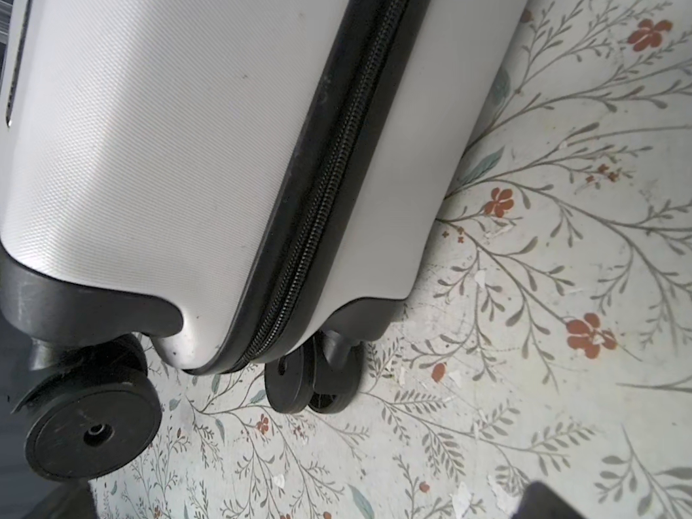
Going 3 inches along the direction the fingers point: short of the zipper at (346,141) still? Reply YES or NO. YES
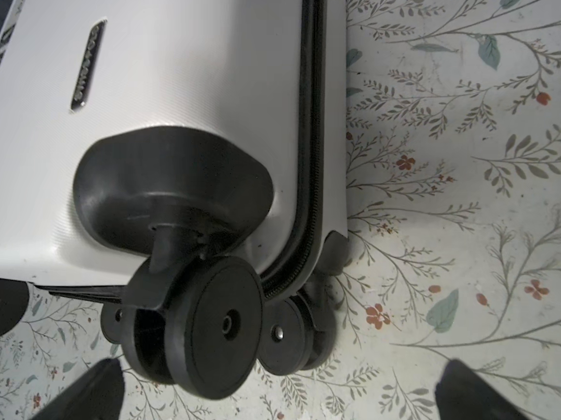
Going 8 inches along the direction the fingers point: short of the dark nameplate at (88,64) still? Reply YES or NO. NO
